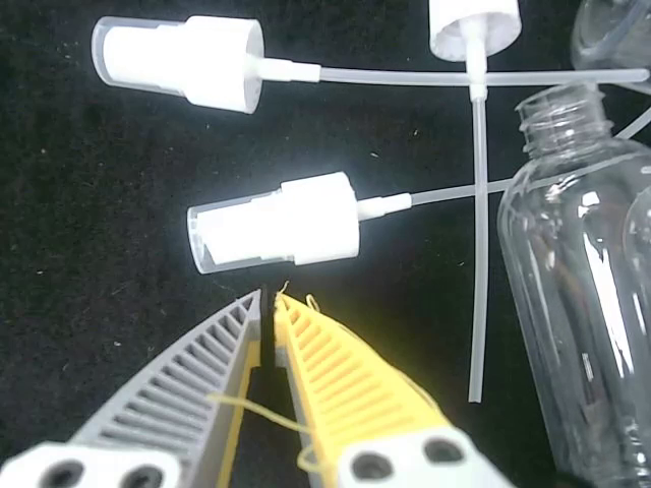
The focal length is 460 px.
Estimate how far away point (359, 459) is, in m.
0.066
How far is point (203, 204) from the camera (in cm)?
13.1
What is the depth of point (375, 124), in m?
0.134
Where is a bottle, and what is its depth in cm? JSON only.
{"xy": [611, 36], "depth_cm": 11.3}
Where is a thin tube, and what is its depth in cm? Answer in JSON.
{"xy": [478, 104], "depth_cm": 12.5}
